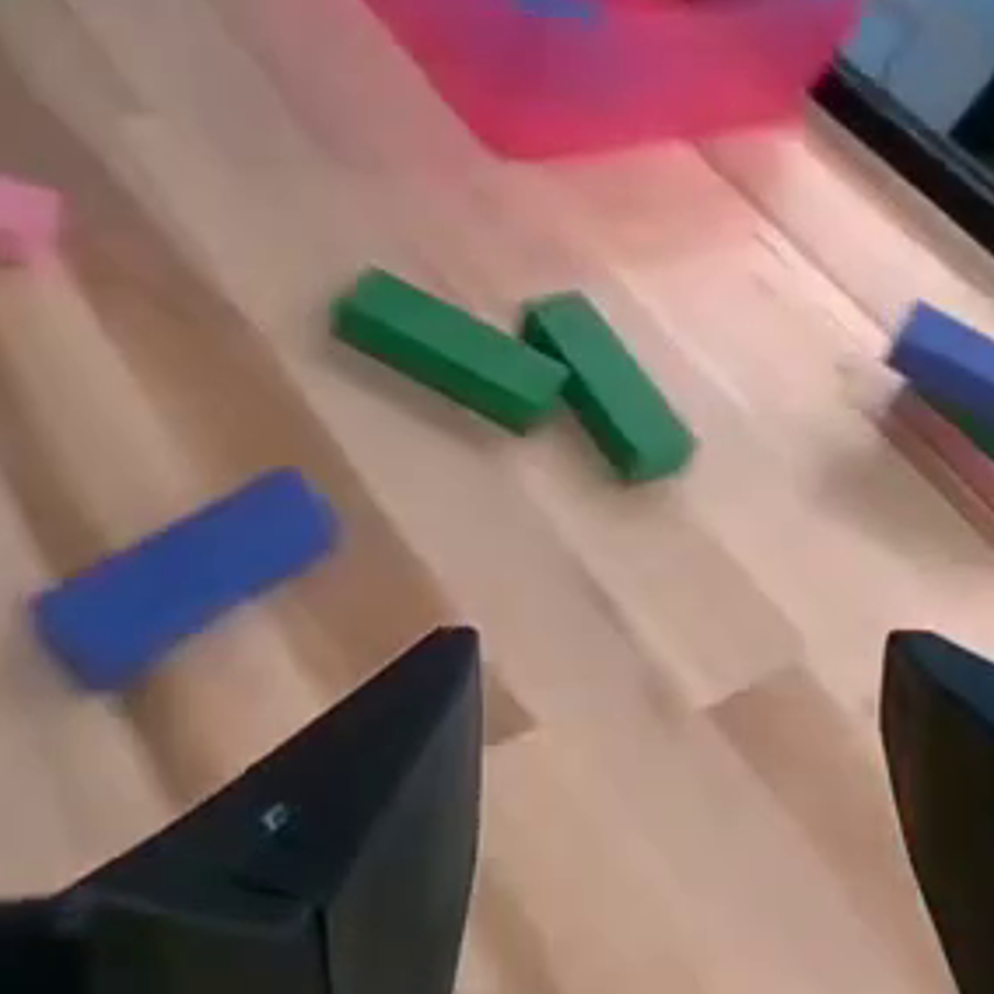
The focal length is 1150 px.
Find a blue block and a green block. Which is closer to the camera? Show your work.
Blue block: at (141, 600), depth ≈ 27.2 cm
Green block: at (397, 320), depth ≈ 35.8 cm
Depths: 27.2 < 35.8
Closer: blue block
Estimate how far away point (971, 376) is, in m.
0.375
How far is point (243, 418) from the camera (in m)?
0.335
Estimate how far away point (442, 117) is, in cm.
46.6
